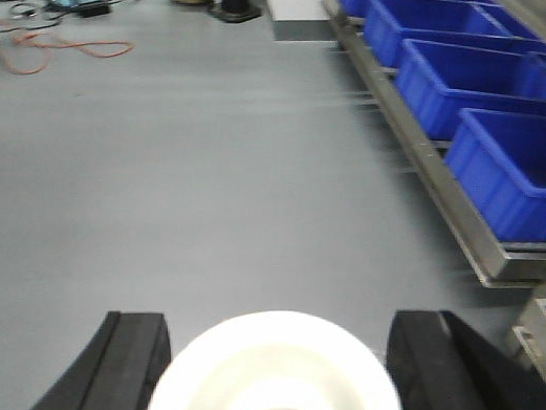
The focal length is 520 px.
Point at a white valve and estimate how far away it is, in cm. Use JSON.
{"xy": [275, 392], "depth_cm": 11.8}
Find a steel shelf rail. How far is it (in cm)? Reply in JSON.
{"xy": [503, 265], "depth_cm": 123.1}
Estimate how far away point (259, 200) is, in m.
1.833
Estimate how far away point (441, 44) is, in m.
1.753
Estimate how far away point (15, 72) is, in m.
2.311
